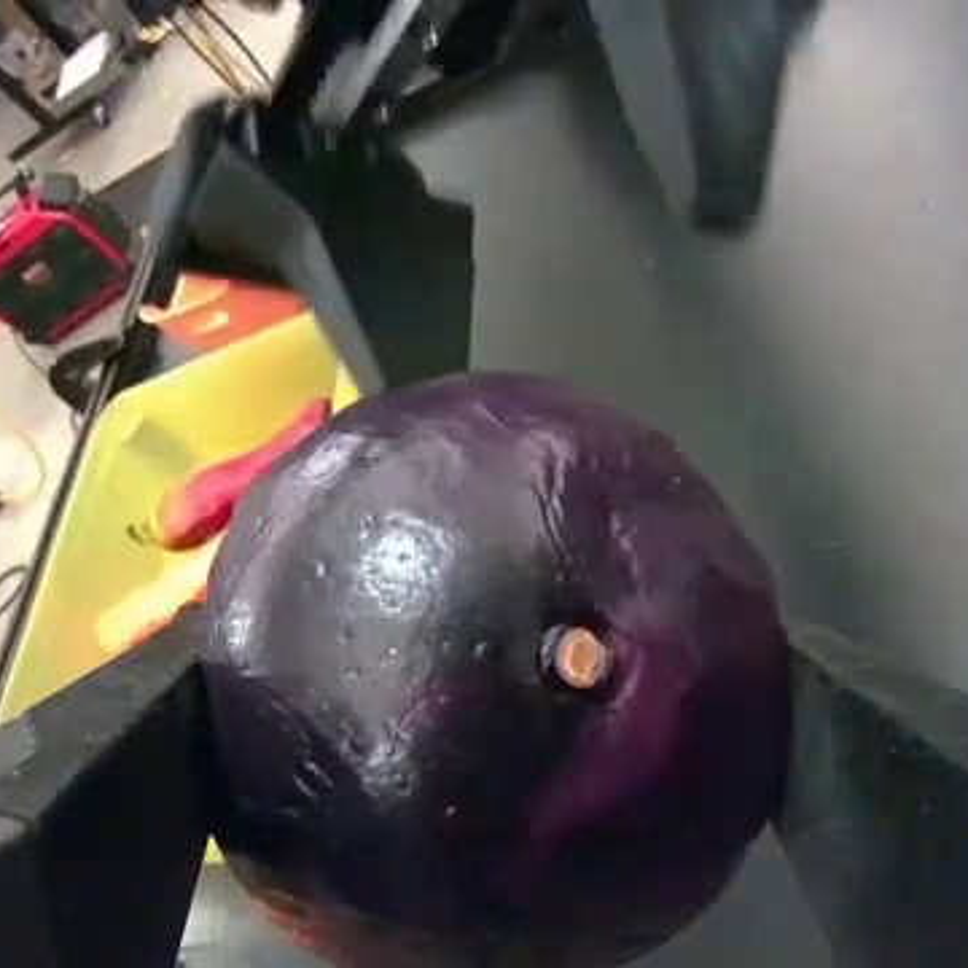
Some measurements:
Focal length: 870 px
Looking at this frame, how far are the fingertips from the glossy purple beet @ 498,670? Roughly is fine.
29 mm

